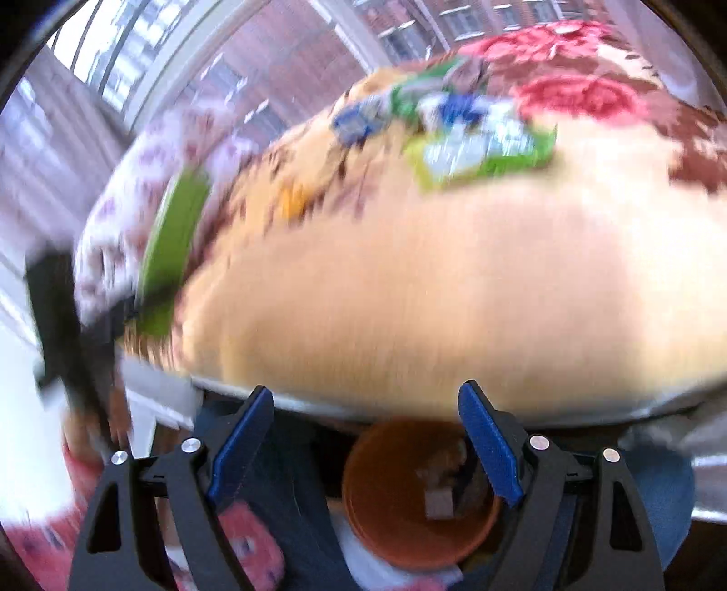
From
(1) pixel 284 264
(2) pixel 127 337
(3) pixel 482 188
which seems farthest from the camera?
(2) pixel 127 337

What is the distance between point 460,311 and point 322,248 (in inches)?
5.73

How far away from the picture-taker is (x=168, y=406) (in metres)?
1.049

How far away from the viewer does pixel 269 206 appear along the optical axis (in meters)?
0.412

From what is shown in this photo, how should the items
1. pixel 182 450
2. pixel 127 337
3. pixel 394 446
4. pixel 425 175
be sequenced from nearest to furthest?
pixel 182 450 → pixel 425 175 → pixel 394 446 → pixel 127 337

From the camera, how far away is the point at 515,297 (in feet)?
0.427

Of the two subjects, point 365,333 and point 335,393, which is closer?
point 365,333

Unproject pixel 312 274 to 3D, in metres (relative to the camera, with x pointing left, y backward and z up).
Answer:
(0.044, -0.227, 0.034)

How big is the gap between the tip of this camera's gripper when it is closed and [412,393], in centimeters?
4.3

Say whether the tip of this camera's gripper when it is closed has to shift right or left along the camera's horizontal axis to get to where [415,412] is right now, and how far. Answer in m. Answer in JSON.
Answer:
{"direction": "right", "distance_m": 0.031}

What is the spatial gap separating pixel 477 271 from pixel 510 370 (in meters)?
0.058

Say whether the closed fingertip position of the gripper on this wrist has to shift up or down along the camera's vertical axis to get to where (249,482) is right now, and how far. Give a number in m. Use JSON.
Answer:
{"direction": "down", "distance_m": 0.180}

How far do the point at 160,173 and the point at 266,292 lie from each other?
476 millimetres

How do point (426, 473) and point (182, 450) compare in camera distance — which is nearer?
point (182, 450)

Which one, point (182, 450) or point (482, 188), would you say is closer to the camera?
point (182, 450)

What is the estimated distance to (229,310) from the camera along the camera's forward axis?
28.8 cm

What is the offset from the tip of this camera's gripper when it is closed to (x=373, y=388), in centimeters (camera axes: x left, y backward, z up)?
(-0.4, -4.7, -1.1)

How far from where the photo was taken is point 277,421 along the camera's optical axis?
0.409 metres

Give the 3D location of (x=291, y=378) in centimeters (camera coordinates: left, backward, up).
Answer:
(6.1, -21.6, -5.0)

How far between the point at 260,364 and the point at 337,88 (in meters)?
0.802

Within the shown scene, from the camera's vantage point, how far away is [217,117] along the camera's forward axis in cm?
53.7

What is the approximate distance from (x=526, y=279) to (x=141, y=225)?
0.596 m

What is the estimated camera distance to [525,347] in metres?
0.120

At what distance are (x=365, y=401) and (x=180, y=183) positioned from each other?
8.30 inches

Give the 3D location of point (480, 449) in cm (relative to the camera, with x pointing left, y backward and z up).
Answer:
(-4.1, -8.6, -4.8)

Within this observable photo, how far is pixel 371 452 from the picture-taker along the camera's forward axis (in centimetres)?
40.8

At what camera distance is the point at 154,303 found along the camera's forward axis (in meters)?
0.158
